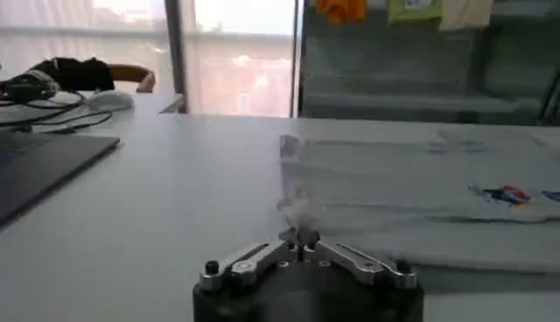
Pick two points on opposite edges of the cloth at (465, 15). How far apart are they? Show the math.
Real size ≈ 18.1 cm
Opposite edges: (442, 15), (490, 15)
Apparent size = 490 − 442 = 48 px
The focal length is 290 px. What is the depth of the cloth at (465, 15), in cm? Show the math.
Distance from the camera = focal length × real size / apparent size = 290 × 18.1 / 48 = 109.4 cm
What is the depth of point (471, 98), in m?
1.234
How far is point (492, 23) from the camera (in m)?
1.358
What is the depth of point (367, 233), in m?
0.295
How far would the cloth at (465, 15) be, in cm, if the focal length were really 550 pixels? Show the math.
Distance from the camera = focal length × real size / apparent size = 550 × 18.1 / 48 = 207.4 cm
